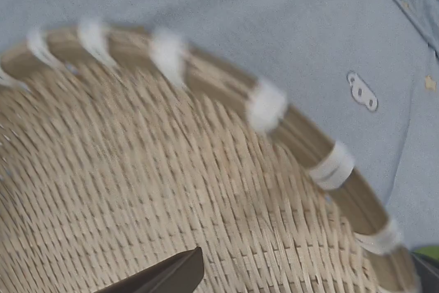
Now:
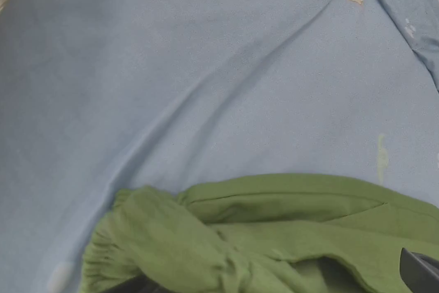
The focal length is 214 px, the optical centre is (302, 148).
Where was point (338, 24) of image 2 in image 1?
[422, 125]
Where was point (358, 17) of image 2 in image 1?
[433, 104]
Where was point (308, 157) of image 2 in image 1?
[409, 239]
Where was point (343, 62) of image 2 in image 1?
[426, 161]
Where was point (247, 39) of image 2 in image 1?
[383, 175]
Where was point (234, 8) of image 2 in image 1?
[374, 152]
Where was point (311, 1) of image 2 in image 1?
[407, 113]
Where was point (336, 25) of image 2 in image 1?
[422, 127]
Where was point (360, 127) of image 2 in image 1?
[433, 208]
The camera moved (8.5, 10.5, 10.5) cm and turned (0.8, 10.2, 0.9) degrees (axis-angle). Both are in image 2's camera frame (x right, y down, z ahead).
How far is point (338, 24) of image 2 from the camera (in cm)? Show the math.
In image 1: (422, 125)
Lens distortion: too large to triangulate
Estimated depth ≈ 21.5 cm
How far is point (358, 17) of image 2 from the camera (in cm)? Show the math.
In image 1: (433, 104)
Lens distortion: too large to triangulate
Estimated depth ≈ 25.7 cm
